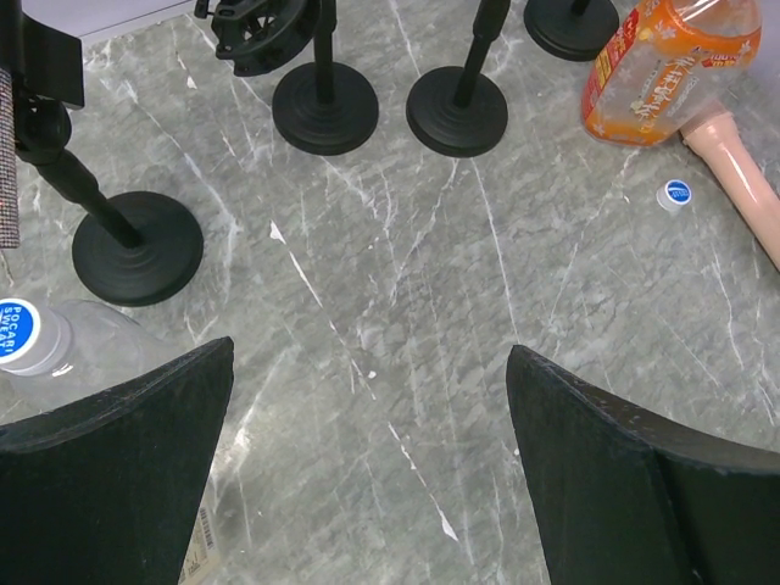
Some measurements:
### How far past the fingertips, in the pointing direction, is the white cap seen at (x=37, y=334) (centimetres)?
3.2 cm

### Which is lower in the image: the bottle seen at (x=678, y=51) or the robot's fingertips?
the robot's fingertips

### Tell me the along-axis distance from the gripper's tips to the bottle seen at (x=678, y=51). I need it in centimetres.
34.4 cm

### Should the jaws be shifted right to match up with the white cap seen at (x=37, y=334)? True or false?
false

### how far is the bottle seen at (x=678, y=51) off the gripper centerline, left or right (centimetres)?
right by 25.2 cm

